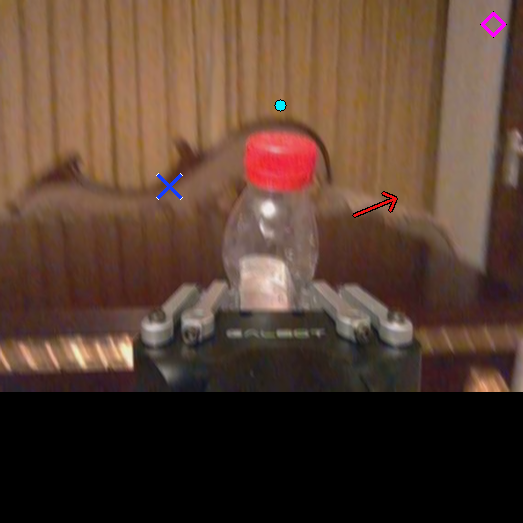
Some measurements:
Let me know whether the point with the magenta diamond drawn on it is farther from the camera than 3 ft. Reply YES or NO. YES
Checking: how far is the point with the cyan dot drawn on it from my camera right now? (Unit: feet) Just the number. 8.0
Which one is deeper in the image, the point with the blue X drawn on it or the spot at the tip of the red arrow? spot at the tip of the red arrow
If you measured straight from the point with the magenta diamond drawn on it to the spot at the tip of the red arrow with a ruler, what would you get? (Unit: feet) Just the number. 3.9
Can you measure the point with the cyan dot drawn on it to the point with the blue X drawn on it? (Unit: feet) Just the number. 3.3
